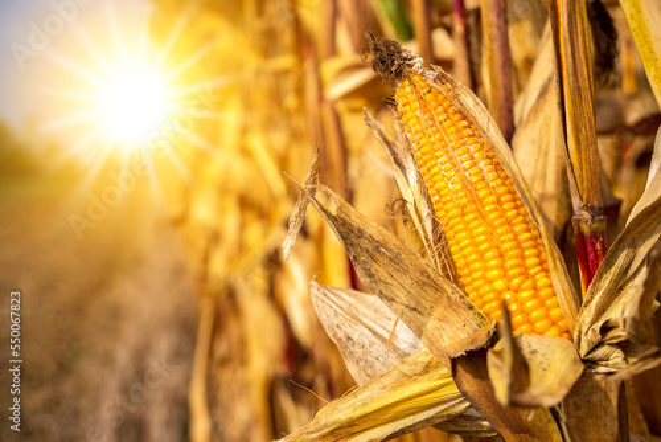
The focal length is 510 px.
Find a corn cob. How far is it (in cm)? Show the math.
Location: (475, 203)
Edge pixels: (385, 41), (549, 335)
Size in the image = √((549 - 385)² + (335 - 41)²) = 337 px
True size ≈ 17.7 cm
Depth = focal length · true size / size in the image = 510 · 17.7 / 337 = 26.8 cm
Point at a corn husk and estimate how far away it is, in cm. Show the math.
Location: (362, 330)
Edge pixels: (311, 285), (399, 361)
Size in the image = √((399 - 311)² + (361 - 285)²) = 116 px
True size ≈ 7.1 cm
Depth = focal length · true size / size in the image = 510 · 7.1 / 116 = 31.2 cm
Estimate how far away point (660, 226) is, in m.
0.239
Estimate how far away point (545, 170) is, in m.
0.325
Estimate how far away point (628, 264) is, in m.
0.241
